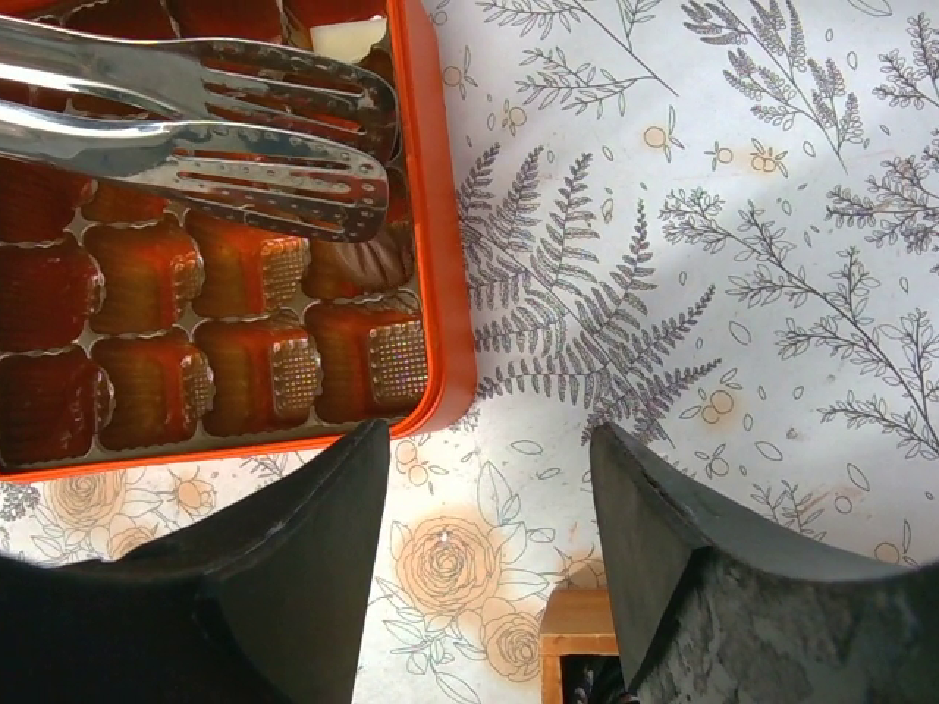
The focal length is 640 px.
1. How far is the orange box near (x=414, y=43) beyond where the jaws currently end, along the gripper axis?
About 149 mm
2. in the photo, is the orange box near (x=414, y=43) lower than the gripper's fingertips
No
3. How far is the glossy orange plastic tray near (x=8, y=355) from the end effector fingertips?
About 206 mm
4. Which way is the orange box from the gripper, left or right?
Left
